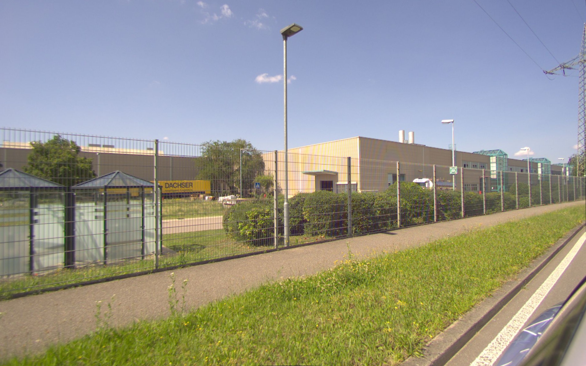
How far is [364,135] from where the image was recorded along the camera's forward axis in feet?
165

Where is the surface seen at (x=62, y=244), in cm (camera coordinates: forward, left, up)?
(898, 672, -185)

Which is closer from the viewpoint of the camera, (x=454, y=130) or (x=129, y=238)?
(x=129, y=238)

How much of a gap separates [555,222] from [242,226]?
10.2 m

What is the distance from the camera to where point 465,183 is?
43.0 feet

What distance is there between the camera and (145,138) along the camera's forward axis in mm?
4925

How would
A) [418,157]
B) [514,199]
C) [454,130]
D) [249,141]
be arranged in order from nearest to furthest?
[514,199] < [454,130] < [418,157] < [249,141]

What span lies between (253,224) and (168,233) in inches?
358

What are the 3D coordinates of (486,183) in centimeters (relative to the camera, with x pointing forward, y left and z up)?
(1455, -949, -18)

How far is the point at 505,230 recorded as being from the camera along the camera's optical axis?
8.44m

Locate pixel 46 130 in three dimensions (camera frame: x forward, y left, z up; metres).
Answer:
(4.12, 3.30, 0.64)

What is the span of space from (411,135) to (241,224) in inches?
3068

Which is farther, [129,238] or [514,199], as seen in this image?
[514,199]

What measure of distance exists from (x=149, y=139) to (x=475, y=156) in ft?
284

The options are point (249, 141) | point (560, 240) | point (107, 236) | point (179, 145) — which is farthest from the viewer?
point (249, 141)

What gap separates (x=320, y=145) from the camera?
56.7 metres

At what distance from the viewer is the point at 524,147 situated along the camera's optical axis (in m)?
45.4

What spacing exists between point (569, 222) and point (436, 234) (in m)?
5.44

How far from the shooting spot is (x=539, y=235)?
743cm

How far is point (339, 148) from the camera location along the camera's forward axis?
5288 centimetres

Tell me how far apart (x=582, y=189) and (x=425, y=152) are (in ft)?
114

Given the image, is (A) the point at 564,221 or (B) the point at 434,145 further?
(B) the point at 434,145

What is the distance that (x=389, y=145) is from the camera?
179 feet
